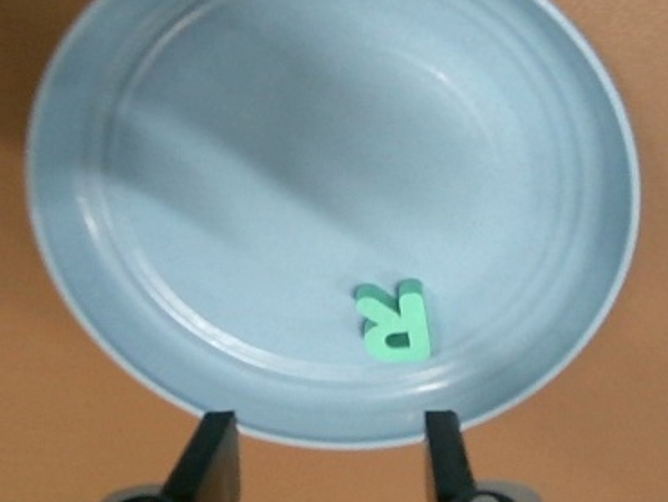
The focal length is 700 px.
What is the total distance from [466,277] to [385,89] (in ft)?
0.250

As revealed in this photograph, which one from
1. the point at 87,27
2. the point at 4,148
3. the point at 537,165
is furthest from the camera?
the point at 4,148

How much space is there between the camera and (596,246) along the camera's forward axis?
227 millimetres

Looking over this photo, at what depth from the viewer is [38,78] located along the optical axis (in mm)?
230

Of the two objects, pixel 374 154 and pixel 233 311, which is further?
pixel 233 311

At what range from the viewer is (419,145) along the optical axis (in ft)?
0.742

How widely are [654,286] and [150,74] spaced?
0.192 meters

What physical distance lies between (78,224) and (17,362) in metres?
0.090

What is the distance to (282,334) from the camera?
272 millimetres

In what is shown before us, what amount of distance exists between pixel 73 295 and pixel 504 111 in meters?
0.159

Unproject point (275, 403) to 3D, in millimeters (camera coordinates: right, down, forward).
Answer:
(-22, 59, 279)

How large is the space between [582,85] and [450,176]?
53 millimetres

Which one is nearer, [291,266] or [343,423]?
[291,266]

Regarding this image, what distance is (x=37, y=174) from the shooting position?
0.226 m

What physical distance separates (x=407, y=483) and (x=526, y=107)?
186 mm

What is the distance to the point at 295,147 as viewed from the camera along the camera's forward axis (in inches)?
9.08

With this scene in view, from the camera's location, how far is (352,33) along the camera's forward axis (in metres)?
0.207

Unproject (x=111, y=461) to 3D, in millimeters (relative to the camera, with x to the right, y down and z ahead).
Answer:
(-100, 94, 329)

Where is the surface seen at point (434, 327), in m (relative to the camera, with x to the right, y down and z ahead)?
(0.038, 0.028, 0.263)

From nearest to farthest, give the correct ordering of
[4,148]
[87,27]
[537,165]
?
[87,27]
[537,165]
[4,148]

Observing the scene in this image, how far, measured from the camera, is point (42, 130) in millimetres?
219

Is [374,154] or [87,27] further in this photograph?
[374,154]

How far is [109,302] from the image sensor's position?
0.850 feet
